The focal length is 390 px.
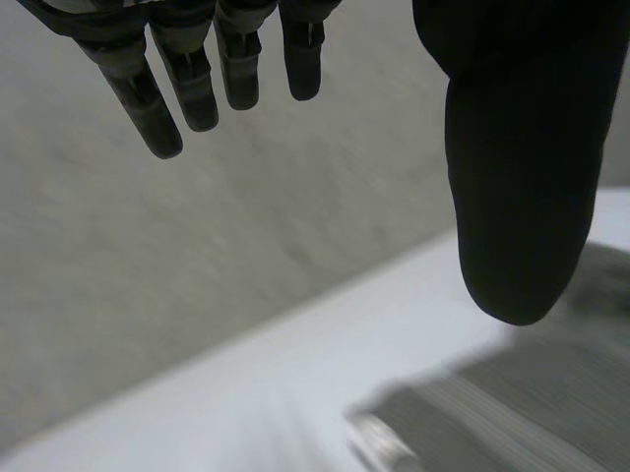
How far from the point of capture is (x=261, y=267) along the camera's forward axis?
0.74 m

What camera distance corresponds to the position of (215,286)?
70.7 centimetres

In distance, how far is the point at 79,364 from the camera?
2.087 ft

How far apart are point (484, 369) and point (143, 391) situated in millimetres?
489

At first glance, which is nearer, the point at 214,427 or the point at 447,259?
the point at 214,427

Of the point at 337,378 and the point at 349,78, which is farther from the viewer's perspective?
the point at 349,78

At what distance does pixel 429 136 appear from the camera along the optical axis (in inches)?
33.30

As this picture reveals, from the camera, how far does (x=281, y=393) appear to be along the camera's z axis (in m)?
0.47

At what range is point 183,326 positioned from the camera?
69.4cm

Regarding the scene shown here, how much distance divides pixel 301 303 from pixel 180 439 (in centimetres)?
33.0

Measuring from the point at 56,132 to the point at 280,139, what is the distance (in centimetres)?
35.7

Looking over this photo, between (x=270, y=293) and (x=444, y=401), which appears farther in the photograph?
(x=270, y=293)

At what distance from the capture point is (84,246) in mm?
620

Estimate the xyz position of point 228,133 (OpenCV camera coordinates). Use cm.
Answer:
(-15.5, -18.9, 68.5)

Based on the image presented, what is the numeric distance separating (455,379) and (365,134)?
0.53 metres

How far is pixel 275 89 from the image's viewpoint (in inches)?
27.82

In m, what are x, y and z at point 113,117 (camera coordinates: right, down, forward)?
(-0.323, -0.195, 0.613)
